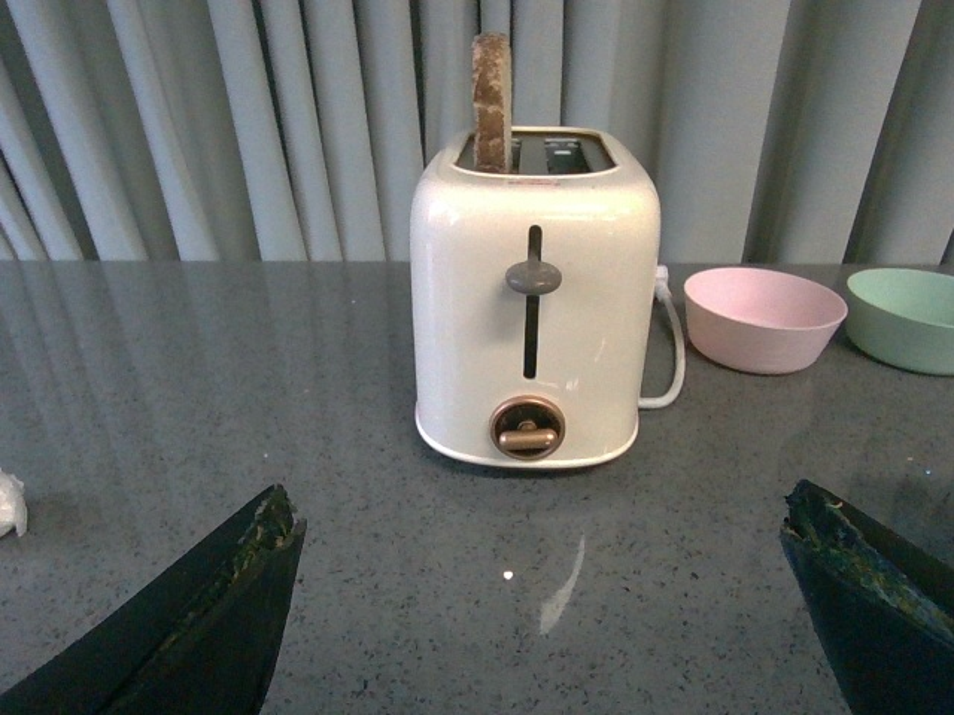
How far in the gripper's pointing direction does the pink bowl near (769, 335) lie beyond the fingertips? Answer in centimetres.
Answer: 29.0 centimetres
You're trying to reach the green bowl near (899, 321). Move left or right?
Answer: right
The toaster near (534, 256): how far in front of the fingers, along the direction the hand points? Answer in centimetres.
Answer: 17.9 centimetres
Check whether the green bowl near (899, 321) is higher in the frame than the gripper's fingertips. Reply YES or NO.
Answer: YES
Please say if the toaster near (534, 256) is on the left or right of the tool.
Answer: right
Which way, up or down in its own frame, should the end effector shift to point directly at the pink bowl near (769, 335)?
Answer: down
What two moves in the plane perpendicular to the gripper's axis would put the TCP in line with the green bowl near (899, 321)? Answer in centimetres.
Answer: right 29.7 centimetres / down 11.6 centimetres
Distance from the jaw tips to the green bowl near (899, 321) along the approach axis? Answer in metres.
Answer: 0.308 metres
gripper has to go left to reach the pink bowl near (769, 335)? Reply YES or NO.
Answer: NO
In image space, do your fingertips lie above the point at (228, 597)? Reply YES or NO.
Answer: YES
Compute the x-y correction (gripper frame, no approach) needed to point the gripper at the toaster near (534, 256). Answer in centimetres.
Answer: right 1.7 centimetres / down 2.2 centimetres
